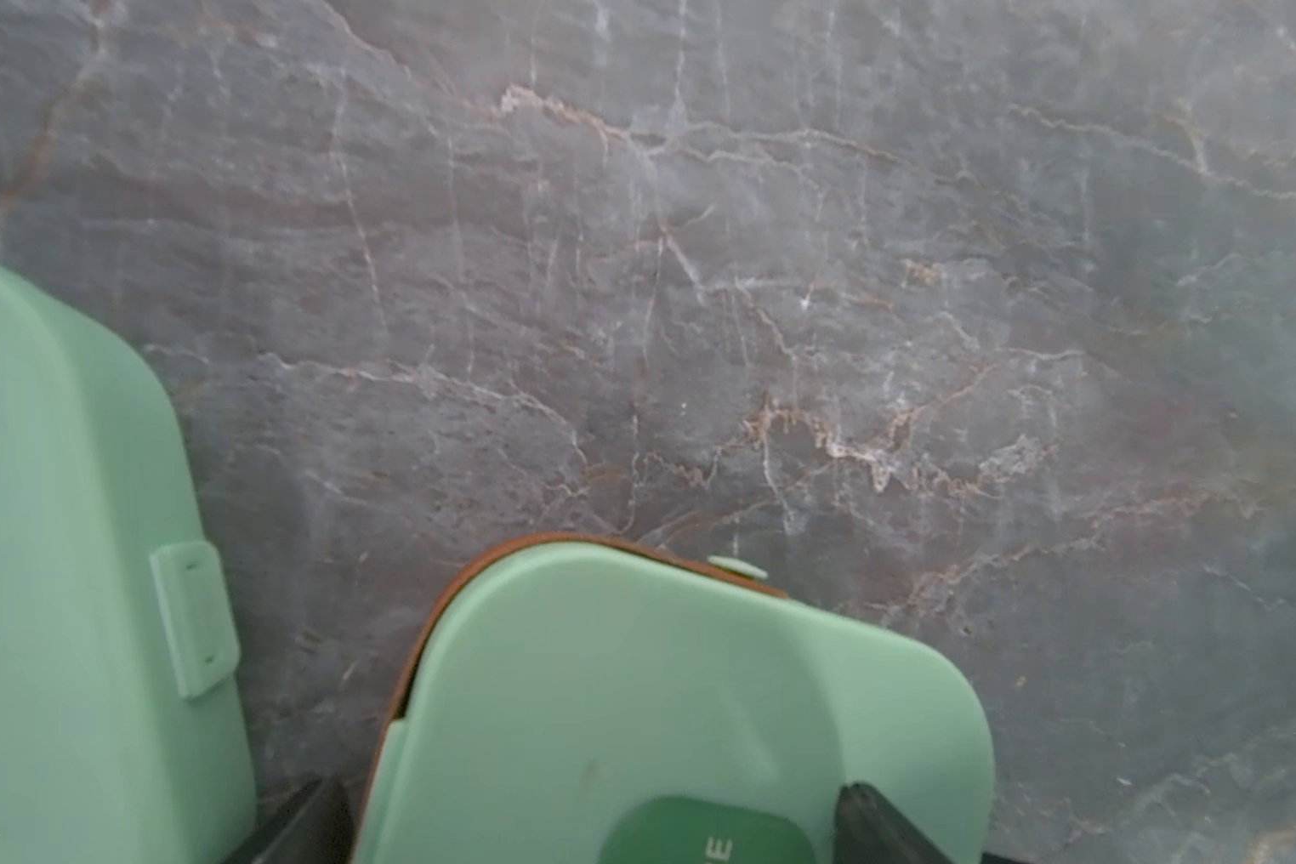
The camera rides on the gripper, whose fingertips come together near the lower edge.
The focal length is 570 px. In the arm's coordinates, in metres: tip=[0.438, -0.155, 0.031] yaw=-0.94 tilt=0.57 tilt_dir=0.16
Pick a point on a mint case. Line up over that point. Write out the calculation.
Mint case: at (646, 690)
Where the gripper would land: (585, 818)
Error right in the image ≈ 0.007 m
Error up in the image ≈ 0.022 m
Image right, in the arm's axes = (cos(yaw), sin(yaw)) = (cos(-0.94), sin(-0.94)) = (0.590, -0.808)
Image up, in the arm's axes = (-sin(yaw), cos(yaw)) = (0.808, 0.590)
Move = error right · image right + error up · image up = 0.007 · (0.590, -0.808) + 0.022 · (0.808, 0.590) = (0.022, 0.007) m
New position = tip + move = (0.438, -0.155) + (0.022, 0.007) = (0.460, -0.148) m
Distance to move = √(0.022² + 0.007²) = 0.023 m
Already lined up (within 0.02 m)? 0.023 ≥ 0.02, so no
